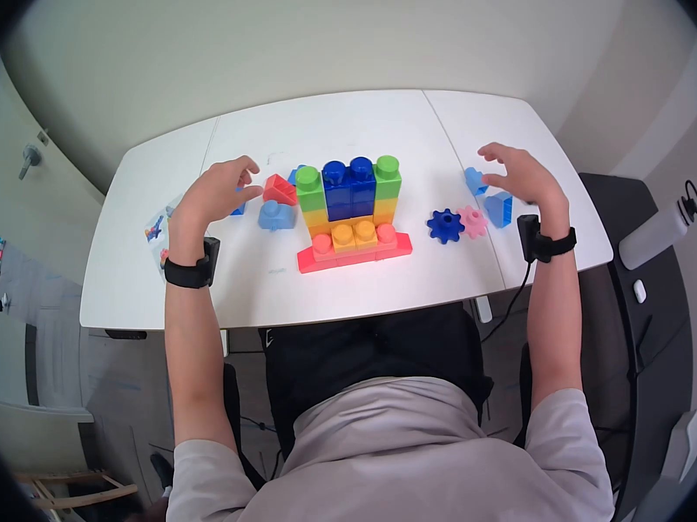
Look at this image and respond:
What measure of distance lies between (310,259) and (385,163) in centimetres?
20.9

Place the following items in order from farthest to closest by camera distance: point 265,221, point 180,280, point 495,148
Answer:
point 265,221, point 495,148, point 180,280

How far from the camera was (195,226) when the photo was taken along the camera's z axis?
0.933 feet

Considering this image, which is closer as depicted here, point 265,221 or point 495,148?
point 495,148

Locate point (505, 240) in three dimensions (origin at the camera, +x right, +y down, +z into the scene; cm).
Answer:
(30.9, -3.9, 46.2)

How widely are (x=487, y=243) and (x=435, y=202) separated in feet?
0.422

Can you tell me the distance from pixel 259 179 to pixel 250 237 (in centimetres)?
13.9

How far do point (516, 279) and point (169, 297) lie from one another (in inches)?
22.53

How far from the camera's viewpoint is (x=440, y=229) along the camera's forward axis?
0.460 meters

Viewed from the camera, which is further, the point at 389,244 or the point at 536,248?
the point at 389,244

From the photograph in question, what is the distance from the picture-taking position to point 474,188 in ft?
1.636

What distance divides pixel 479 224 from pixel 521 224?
12.8 centimetres

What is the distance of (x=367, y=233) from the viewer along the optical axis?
1.237ft

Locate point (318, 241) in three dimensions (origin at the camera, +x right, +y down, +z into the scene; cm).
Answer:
(-4.5, -2.9, 39.8)

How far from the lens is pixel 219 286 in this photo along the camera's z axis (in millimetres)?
446

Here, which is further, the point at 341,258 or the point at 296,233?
the point at 296,233

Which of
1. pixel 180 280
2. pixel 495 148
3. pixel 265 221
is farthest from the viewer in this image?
pixel 265 221

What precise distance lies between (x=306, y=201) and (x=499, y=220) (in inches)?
15.00

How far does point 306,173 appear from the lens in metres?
0.295

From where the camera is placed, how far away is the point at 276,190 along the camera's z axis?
1.479ft

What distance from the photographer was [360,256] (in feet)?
1.416

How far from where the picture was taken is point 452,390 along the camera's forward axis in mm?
401

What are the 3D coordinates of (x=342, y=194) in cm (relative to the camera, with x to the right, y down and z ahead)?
(-0.7, -8.4, 33.1)
